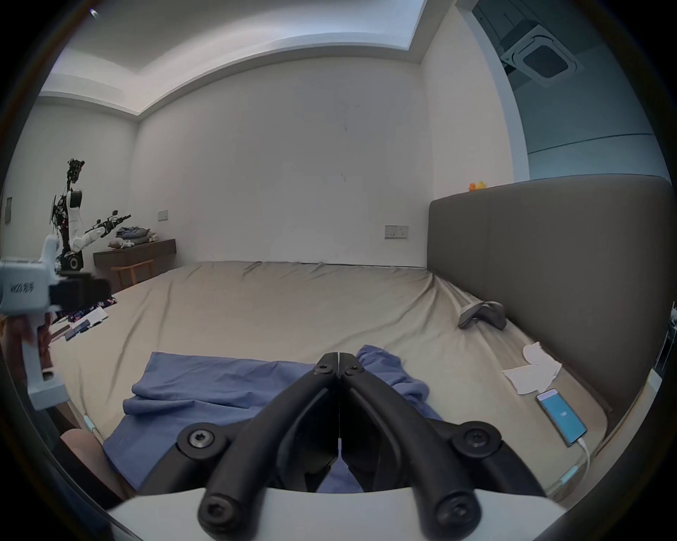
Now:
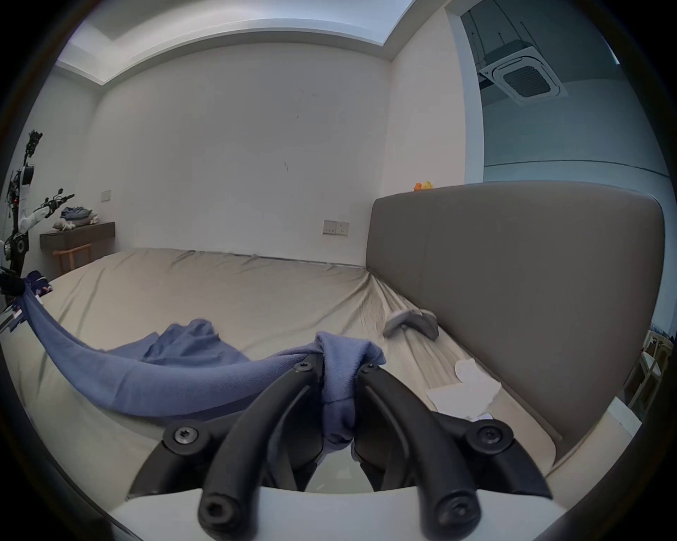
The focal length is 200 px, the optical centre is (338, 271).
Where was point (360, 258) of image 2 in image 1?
[422, 260]
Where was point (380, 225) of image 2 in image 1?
[439, 226]
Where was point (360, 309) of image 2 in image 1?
[433, 306]
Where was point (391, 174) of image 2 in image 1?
[443, 175]
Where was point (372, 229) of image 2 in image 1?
[431, 230]
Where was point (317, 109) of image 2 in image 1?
[362, 119]
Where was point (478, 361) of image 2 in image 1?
[542, 345]
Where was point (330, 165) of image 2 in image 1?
[384, 171]
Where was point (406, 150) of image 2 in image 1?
[454, 151]
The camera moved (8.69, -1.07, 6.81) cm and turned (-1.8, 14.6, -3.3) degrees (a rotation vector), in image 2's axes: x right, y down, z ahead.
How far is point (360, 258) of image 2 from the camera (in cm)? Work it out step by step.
Match in image 1: (422, 260)
Lens distortion: small
With the camera's turn undone = (422, 260) rotated by (1.8, -14.6, 3.3) degrees = (367, 258)
Shift in x = 367 - 360 = 7 px, too small to triangulate
Depth ≈ 145.9 cm
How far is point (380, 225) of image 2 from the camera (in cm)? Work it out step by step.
Match in image 1: (439, 226)
Lens distortion: too large to triangulate
Depth ≈ 115.8 cm
